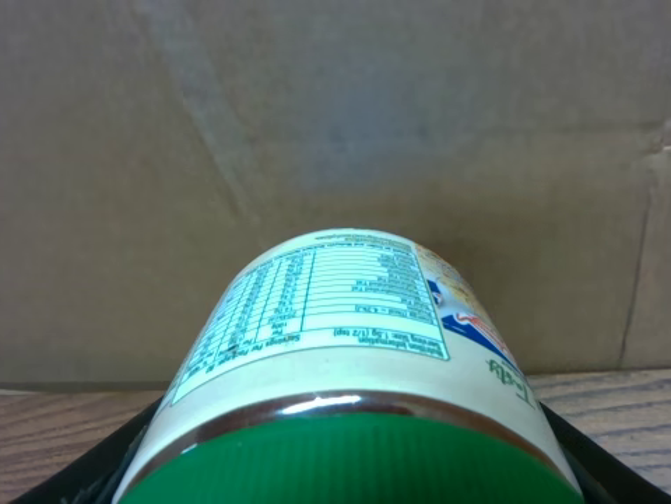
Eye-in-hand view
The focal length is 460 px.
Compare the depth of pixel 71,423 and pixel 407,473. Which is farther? Pixel 71,423.
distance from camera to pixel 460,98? Approx. 5.1 in.
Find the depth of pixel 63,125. Approx. 6.2 in.
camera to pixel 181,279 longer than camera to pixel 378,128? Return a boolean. True
